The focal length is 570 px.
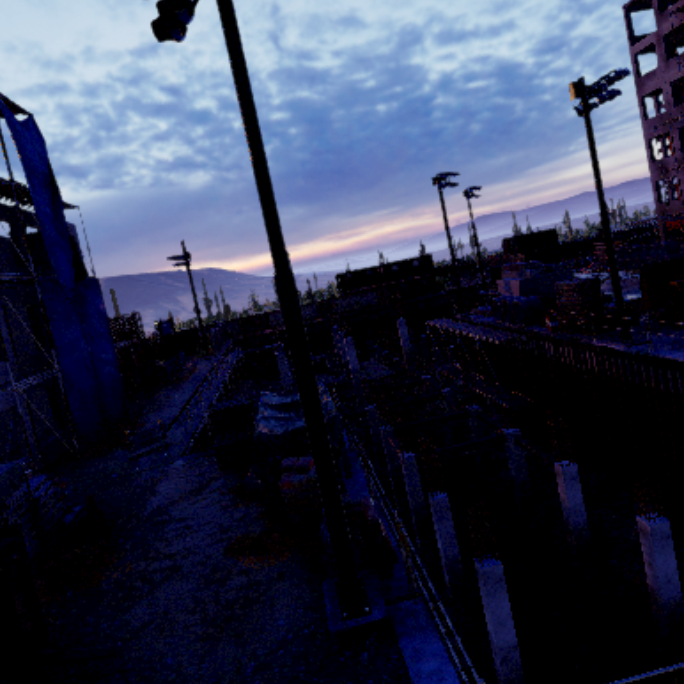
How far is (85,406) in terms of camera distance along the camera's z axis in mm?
25786

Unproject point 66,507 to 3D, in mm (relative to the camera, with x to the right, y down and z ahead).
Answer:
(-8272, 4888, 16980)

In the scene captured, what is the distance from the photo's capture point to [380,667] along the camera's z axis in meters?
8.45

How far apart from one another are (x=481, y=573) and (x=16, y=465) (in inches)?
495

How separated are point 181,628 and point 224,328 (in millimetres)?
57385

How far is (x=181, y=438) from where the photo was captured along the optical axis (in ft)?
80.1

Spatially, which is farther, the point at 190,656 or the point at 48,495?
the point at 48,495

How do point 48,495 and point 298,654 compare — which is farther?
point 48,495

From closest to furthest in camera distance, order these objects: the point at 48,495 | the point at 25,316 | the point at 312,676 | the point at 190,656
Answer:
the point at 312,676, the point at 190,656, the point at 48,495, the point at 25,316

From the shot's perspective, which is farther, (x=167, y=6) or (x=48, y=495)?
(x=48, y=495)

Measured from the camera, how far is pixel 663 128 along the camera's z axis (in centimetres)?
5133

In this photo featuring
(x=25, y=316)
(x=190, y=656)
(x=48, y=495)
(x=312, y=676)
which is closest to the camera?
(x=312, y=676)

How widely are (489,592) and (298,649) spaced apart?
29.2ft

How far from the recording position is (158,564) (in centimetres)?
1324

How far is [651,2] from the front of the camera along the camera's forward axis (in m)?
52.6

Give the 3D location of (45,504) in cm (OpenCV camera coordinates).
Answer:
(-796, 427, 1515)

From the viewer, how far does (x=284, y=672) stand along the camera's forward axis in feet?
28.6

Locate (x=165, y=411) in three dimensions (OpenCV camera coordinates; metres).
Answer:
(-9.84, 3.77, 31.31)

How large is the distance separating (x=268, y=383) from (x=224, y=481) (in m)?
51.5

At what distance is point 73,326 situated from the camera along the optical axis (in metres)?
26.2

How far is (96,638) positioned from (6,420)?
23.3 metres

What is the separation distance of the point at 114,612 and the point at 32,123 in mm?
23486

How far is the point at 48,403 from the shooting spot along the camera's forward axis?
35132 mm
